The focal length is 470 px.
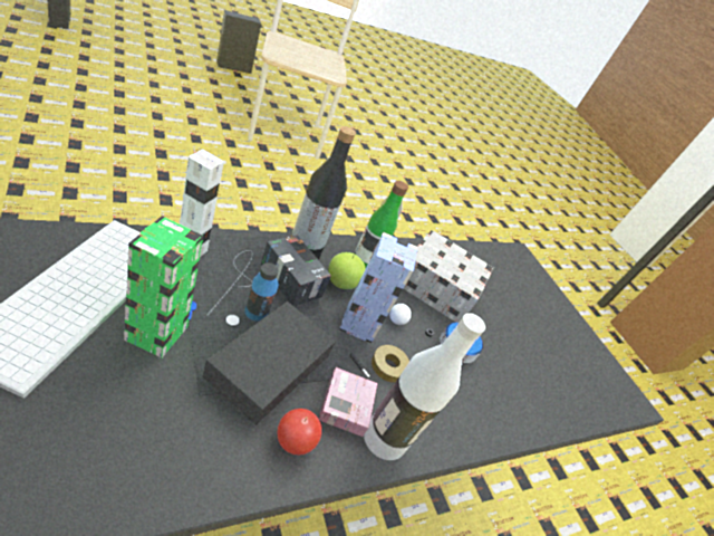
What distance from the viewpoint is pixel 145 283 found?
0.658 m

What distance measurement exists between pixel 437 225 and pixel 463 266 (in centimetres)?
159.0

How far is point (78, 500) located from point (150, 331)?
0.774 ft

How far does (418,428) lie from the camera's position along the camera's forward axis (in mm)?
695

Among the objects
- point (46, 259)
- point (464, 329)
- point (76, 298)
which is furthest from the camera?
point (46, 259)

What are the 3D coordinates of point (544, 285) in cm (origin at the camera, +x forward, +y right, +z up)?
(129.4, 51.2, -4.7)

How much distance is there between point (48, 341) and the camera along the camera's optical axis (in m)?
0.691

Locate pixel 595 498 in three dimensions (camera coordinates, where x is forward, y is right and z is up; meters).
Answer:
(1.665, 0.835, -0.808)

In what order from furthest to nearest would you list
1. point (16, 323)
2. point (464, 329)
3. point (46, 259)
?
point (46, 259) > point (16, 323) > point (464, 329)

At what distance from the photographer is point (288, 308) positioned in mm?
849

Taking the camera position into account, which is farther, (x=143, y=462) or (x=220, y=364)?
(x=220, y=364)

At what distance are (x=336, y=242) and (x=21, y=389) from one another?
66.3 centimetres

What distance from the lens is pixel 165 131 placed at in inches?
94.02

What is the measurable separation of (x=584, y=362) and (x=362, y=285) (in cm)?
61.6

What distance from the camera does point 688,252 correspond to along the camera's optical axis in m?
2.170

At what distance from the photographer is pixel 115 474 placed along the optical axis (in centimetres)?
61.3

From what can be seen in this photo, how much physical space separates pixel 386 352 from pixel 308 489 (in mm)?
295

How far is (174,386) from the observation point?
0.725 m

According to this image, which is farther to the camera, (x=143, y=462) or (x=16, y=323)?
(x=16, y=323)

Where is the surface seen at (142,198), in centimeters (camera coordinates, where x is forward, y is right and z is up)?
(197.9, -89.5, 29.0)

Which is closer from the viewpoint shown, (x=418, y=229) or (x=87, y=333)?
(x=87, y=333)

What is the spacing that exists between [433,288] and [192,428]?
0.569 m

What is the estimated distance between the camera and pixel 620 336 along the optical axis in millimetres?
2453
